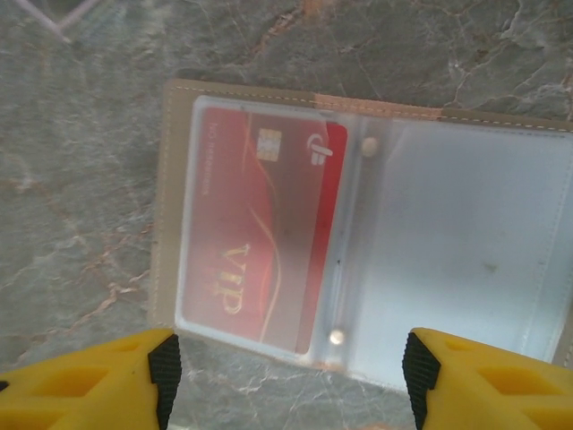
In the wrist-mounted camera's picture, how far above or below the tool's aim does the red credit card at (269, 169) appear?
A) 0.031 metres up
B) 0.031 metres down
A) 0.031 metres up
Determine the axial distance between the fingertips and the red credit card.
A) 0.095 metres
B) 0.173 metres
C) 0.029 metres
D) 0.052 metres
D) 0.052 metres
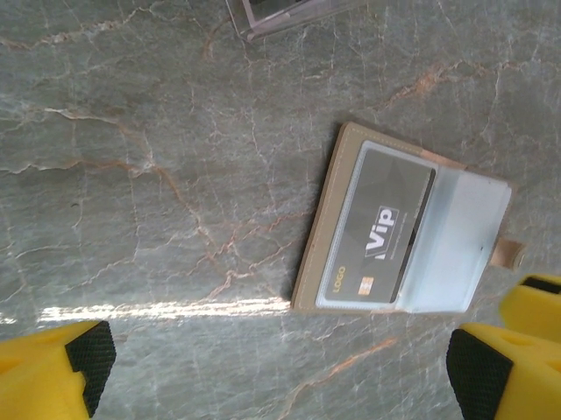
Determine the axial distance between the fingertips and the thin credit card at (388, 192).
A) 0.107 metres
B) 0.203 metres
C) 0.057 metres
A) 0.107 metres
